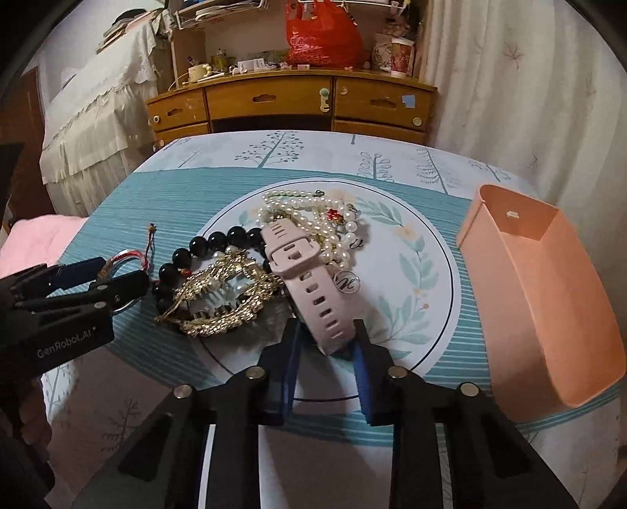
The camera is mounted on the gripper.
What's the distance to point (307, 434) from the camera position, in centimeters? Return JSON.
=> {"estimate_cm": 9.6}
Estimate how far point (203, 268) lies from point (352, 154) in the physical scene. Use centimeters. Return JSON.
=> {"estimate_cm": 21.8}
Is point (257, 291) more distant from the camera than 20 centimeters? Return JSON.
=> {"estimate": false}
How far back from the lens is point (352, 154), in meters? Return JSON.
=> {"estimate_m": 0.269}
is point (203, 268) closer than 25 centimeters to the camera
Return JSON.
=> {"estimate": true}
